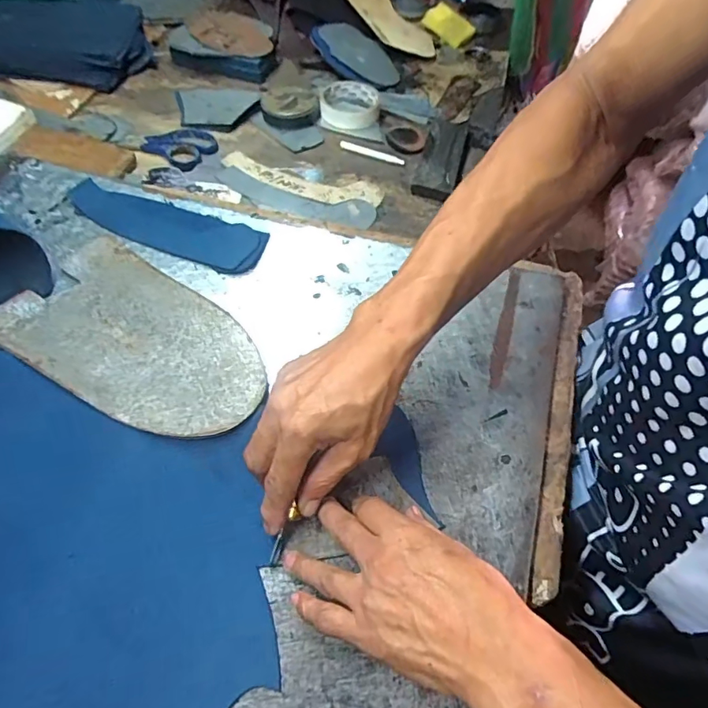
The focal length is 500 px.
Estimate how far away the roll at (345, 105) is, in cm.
71.0
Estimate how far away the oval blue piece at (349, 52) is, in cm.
80.3
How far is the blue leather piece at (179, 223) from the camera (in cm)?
53.9
